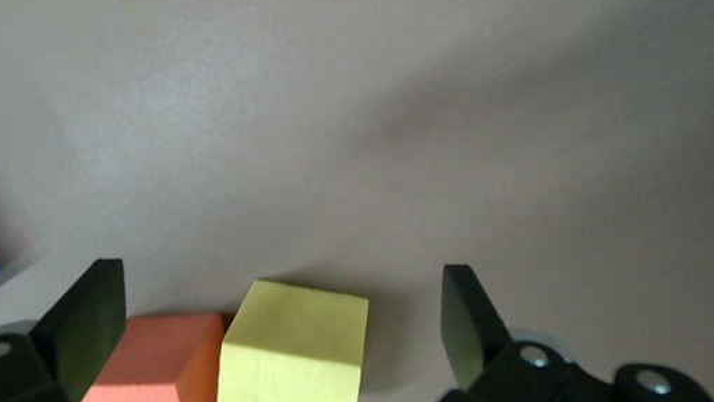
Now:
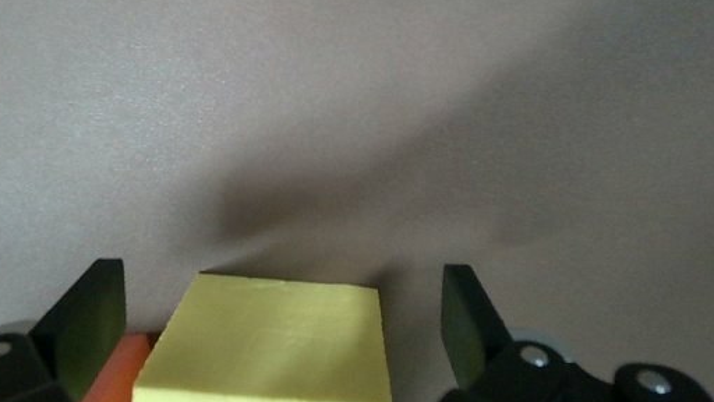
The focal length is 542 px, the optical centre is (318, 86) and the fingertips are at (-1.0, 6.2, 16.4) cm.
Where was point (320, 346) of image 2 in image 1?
[327, 331]
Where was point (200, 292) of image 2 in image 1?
[257, 292]
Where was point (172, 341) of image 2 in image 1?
[241, 320]
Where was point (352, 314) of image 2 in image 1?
[350, 314]
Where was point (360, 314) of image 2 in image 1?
[355, 314]
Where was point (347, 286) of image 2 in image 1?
[350, 296]
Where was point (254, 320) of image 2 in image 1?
[290, 312]
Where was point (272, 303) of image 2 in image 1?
[302, 302]
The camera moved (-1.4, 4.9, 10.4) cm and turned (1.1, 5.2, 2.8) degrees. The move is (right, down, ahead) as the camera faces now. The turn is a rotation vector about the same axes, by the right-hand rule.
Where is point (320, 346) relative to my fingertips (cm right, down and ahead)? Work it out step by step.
Same point in image 1: (327, 331)
Lens distortion: small
Without the rotation = (327, 331) rotated by (-1.1, -5.2, -2.8) degrees = (290, 345)
Shift in x = 290 - 320 = -30 px
Pixels from centre = 290 - 318 = -28 px
Depth = (focal length × move right - pixels from centre × move ahead) / shift = (542 × (-1.4) - (-28) × 10.4) / (-30) = (-758.8 - (-291.2)) / (-30) = -467.6 / (-30) = 15.6 cm
Right of the camera = (x - centre x) × depth / focal length = (320 - 318) × 15.6 / 542 = 0.1 cm
Down from the camera = (y - centre y) × depth / focal length = (346 - 86) × 15.6 / 542 = 7.5 cm
Offset = (right, down, depth) - fingertips = (0.1, 7.5, 15.6) - (-1.0, 6.2, 16.4) = (1.1, 1.3, -0.8) cm
Between the fingers? maybe
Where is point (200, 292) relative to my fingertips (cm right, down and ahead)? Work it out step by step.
Same point in image 1: (257, 292)
Lens distortion: small
Without the rotation = (257, 292) rotated by (-1.1, -5.2, -2.8) degrees = (217, 311)
Shift in y = 311 - 292 = 19 px
Pixels from centre = 311 - 86 = 225 px
Depth = (focal length × move down - pixels from centre × move ahead) / shift = (542 × 4.9 - 225 × 10.4) / 19 = (2655.8 - 2340) / 19 = 315.8 / 19 = 16.6 cm
Right of the camera = (x - centre x) × depth / focal length = (200 - 318) × 16.6 / 542 = -3.6 cm
Down from the camera = (y - centre y) × depth / focal length = (292 - 86) × 16.6 / 542 = 6.3 cm
Offset = (right, down, depth) - fingertips = (-3.6, 6.3, 16.6) - (-1.0, 6.2, 16.4) = (-2.6, 0.1, 0.2) cm
Between the fingers? maybe
